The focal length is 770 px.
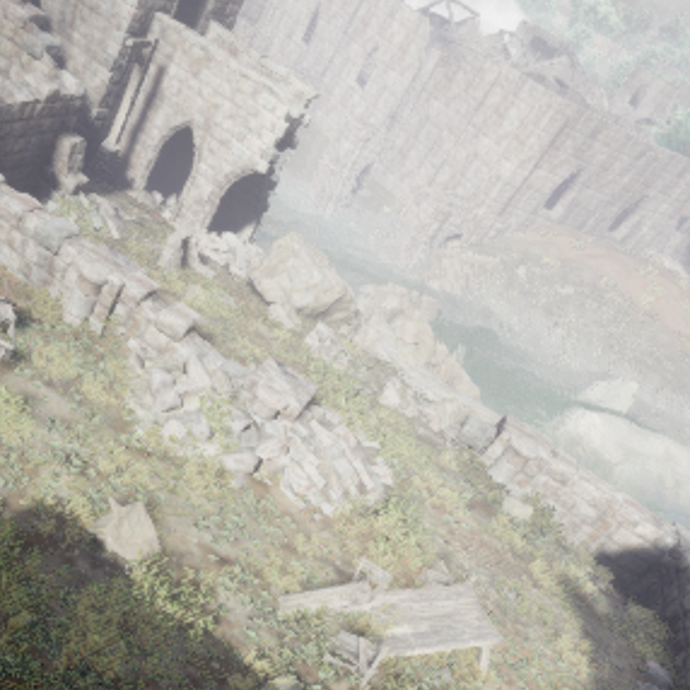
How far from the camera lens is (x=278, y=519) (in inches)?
548

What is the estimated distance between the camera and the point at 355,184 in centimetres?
5359

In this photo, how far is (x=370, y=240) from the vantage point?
46.0 meters

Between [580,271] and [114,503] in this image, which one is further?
[580,271]

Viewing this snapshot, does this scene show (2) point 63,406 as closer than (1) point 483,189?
Yes

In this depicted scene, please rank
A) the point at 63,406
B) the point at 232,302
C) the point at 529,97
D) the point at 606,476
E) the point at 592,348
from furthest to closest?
the point at 529,97 → the point at 592,348 → the point at 606,476 → the point at 232,302 → the point at 63,406

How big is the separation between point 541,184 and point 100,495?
1660 inches

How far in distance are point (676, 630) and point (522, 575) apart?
13.3 ft

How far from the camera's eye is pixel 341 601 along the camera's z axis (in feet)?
41.3

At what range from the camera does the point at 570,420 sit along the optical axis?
1313 inches

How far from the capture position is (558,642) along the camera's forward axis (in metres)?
14.8

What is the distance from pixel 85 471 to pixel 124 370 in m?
3.52

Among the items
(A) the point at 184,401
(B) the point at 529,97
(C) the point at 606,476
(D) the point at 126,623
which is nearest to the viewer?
(D) the point at 126,623

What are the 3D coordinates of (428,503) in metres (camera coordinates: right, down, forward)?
(1.64, 3.42, 17.02)

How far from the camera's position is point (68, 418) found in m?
13.4

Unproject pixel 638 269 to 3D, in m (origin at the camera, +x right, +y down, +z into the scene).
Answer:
(16.21, -4.14, 49.89)

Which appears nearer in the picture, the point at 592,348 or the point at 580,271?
the point at 592,348

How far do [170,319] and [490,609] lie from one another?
8453 mm

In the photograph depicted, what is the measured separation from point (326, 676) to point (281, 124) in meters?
17.5

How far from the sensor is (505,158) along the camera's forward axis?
4762cm

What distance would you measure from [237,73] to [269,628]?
1825cm

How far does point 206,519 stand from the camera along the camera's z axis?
42.4 feet

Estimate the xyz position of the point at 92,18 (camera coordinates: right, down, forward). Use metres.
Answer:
(-8.24, -10.56, 24.67)
